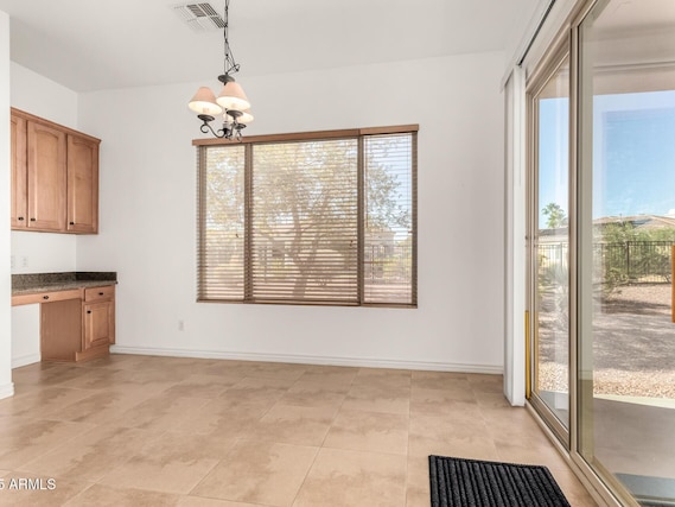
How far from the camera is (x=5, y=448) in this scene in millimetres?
2354

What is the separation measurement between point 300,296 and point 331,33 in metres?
2.65

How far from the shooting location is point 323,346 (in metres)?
4.05

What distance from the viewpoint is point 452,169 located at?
12.2 ft

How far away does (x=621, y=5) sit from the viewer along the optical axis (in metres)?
1.68

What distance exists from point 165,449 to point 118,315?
9.50ft

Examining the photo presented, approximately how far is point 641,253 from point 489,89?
8.94ft

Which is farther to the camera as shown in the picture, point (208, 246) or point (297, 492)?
point (208, 246)

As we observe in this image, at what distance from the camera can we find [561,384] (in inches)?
91.3

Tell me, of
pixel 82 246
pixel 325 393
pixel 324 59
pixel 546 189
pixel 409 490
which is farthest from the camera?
pixel 82 246

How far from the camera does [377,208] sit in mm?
3916

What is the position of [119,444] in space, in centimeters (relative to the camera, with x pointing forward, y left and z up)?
(237, 138, -121)

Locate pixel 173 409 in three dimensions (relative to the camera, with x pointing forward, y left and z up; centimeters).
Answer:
(292, 129, -122)

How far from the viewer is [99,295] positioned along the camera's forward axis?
439 centimetres

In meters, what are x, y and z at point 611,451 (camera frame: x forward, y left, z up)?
(1.73, -1.34, -0.97)

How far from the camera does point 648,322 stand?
1502 mm

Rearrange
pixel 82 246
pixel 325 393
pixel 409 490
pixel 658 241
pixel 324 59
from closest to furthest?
pixel 658 241
pixel 409 490
pixel 325 393
pixel 324 59
pixel 82 246

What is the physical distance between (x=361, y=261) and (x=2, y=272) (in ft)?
10.5

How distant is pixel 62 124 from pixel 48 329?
8.12 ft

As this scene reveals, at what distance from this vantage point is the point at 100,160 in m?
4.69

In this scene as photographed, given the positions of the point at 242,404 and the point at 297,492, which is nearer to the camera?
the point at 297,492

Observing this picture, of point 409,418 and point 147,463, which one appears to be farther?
point 409,418

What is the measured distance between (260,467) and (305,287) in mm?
2171
